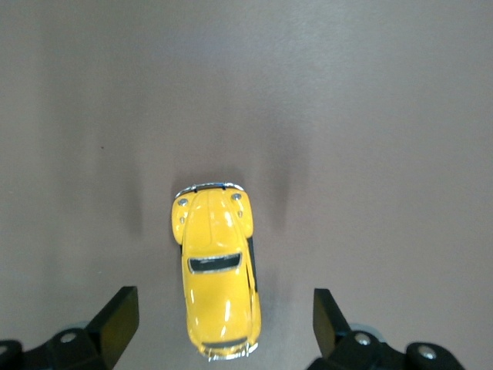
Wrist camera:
How much do the fingers need to go left or right to get in line with the yellow beetle car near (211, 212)?
10 mm to the left
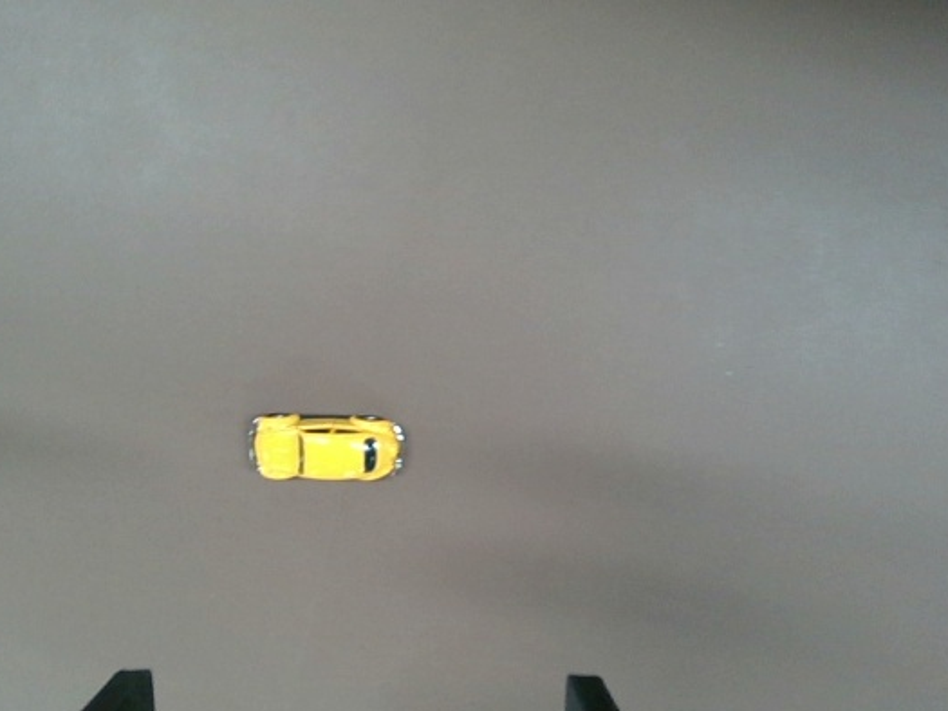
How much do the fingers need to go left or right to get in line with the yellow beetle car?
71 mm to the left
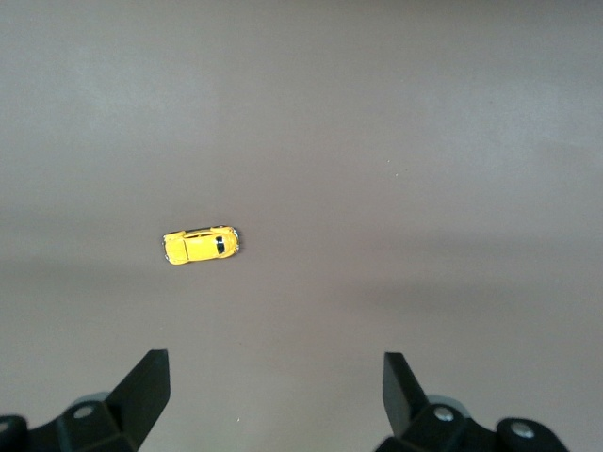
How much do the fingers need to go left or right to get in line with the yellow beetle car?
108 mm to the left
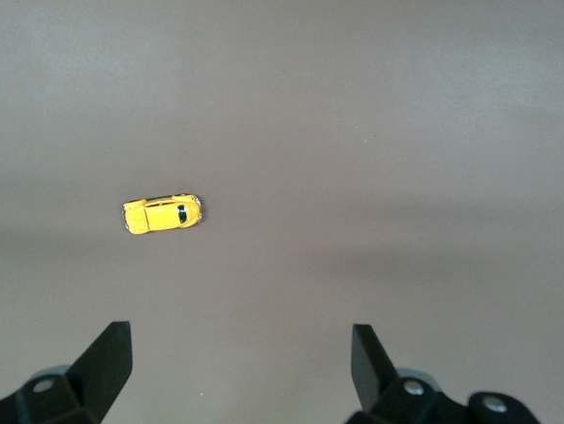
How much do the fingers need to go left or right to get in line with the yellow beetle car?
107 mm to the left
